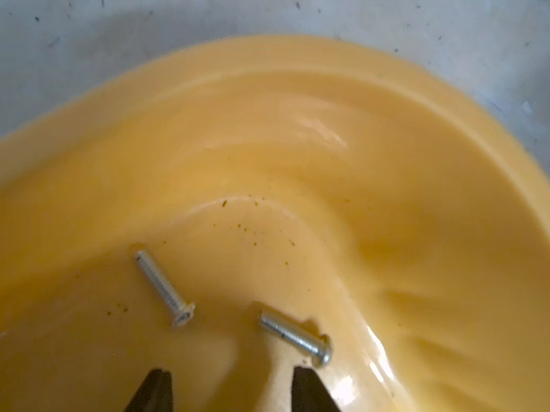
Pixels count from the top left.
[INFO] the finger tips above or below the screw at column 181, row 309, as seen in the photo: below
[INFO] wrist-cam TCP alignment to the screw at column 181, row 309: 2 centimetres to the left, 1 centimetre up
